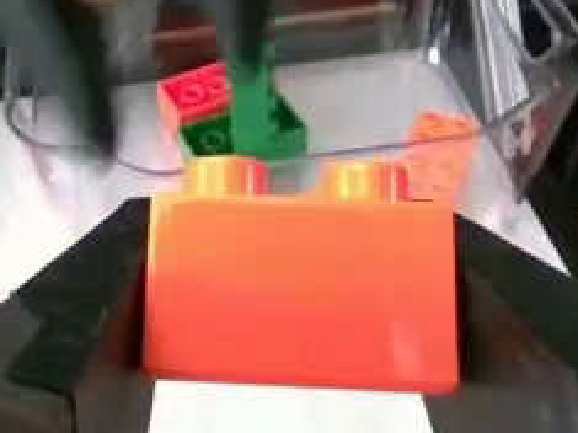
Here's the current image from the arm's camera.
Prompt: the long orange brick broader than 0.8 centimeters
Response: Yes.

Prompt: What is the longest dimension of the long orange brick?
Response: 3.2 centimeters.

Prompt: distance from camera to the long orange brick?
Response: 8.0 centimeters.

